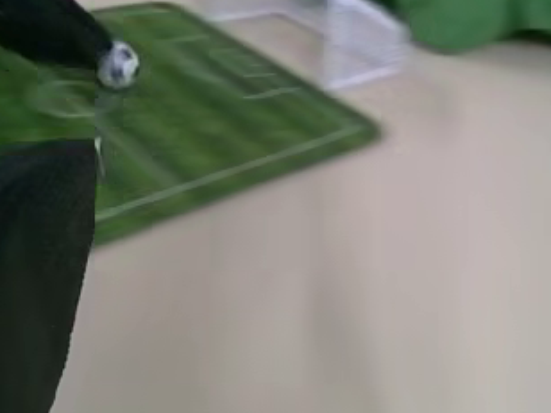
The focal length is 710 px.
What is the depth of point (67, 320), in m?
0.09
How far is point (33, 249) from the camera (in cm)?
7.6
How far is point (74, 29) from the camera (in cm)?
29.1
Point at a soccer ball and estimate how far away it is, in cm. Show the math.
Location: (117, 67)
Endpoints: (109, 86), (129, 46)
Apparent size = sqrt((129 - 109)^2 + (86 - 46)^2) = 45 px
Physical size: about 2.0 cm
Distance from the camera = focal length * physical size / apparent size = 710 * 2.0 / 45 = 31.6 cm
